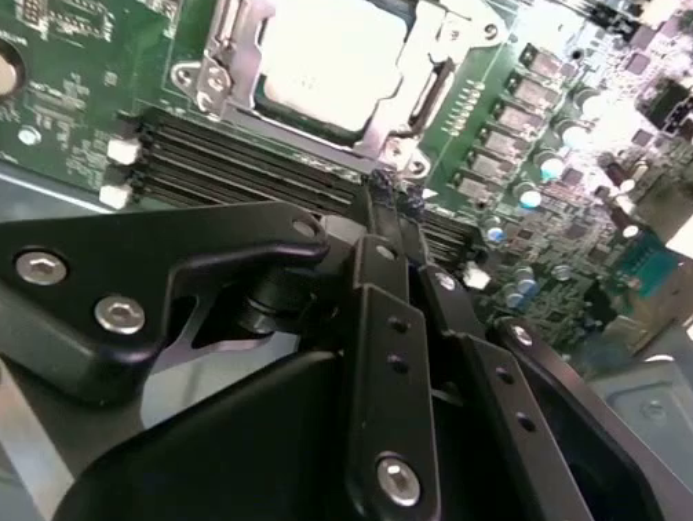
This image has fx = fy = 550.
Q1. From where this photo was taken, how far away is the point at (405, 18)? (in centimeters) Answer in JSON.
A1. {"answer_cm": 17.7}

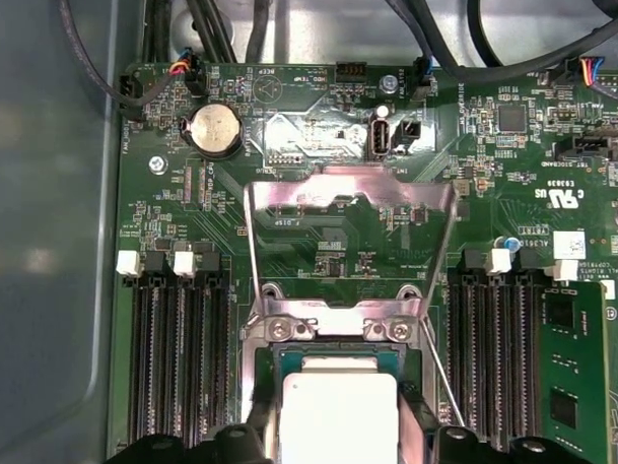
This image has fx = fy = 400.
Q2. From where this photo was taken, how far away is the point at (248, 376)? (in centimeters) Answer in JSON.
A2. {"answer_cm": 15.5}

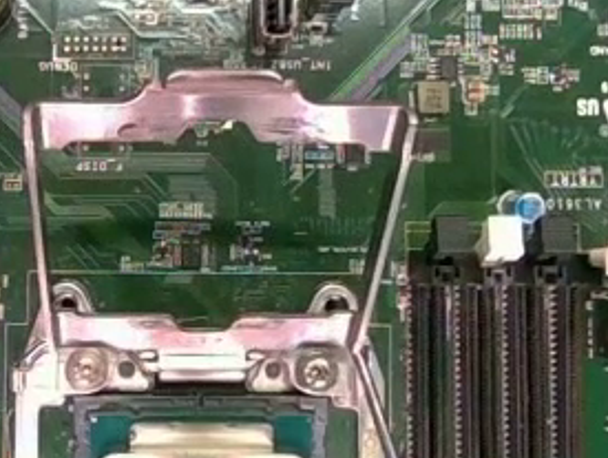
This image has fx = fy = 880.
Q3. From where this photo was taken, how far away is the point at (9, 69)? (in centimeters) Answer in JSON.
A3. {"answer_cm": 17.7}

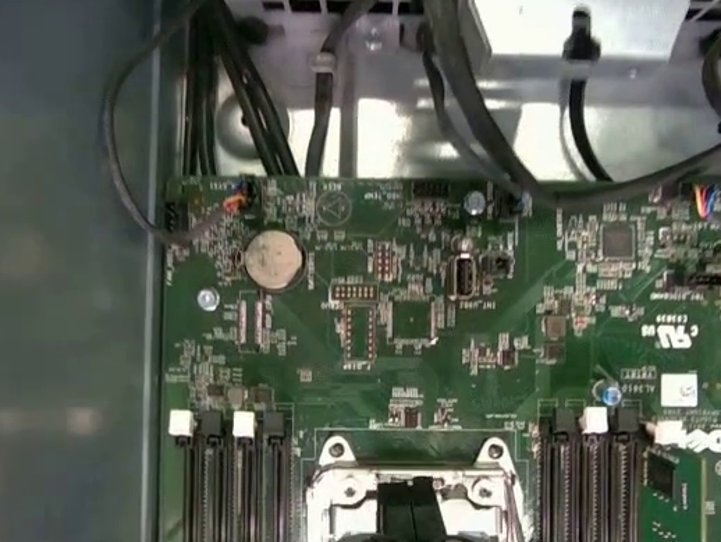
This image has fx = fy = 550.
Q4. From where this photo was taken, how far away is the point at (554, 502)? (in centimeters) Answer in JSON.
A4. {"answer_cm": 18.9}

